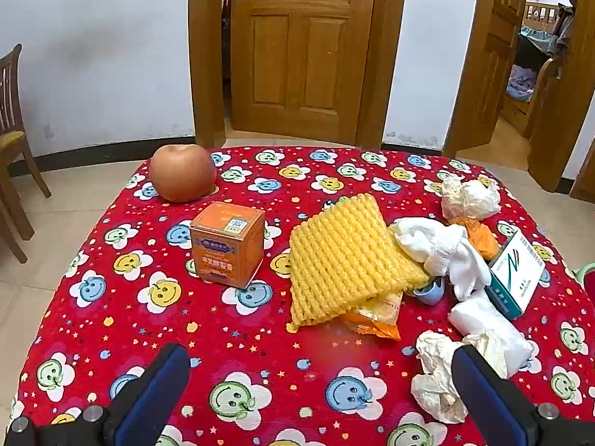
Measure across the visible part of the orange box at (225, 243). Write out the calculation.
Physical span ~ 6.0 cm
Edges: (217, 281), (234, 204)
Span in pixels = sqrt((234 - 217)**2 + (281 - 204)**2) = 79 px
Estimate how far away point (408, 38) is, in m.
1.14
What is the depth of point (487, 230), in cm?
28.0
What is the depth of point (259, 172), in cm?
37.7
